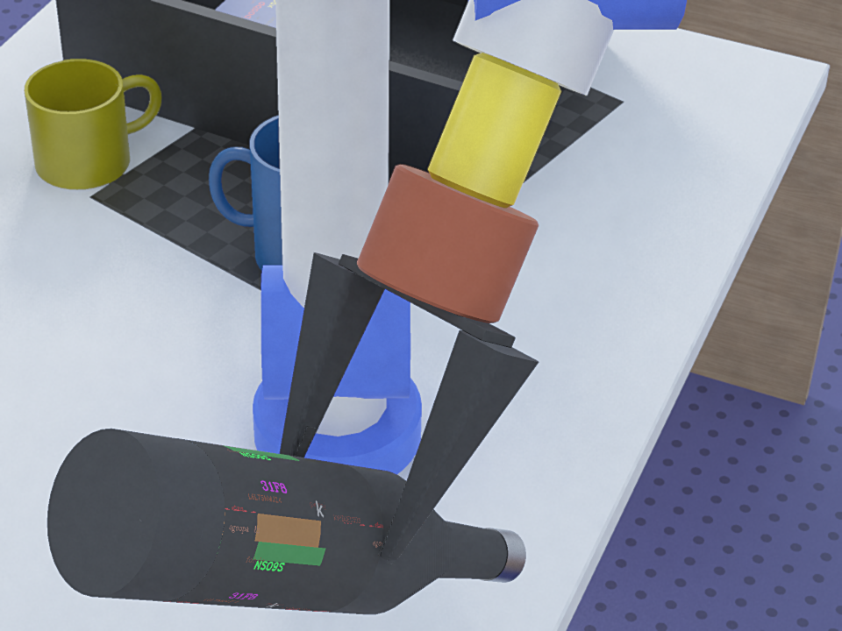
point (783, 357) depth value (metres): 2.35
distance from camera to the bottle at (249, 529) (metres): 0.87
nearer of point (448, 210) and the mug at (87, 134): point (448, 210)
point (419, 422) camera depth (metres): 1.35
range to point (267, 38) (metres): 1.56
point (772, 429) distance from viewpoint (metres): 2.35
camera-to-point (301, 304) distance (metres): 1.27
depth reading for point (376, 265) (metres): 0.92
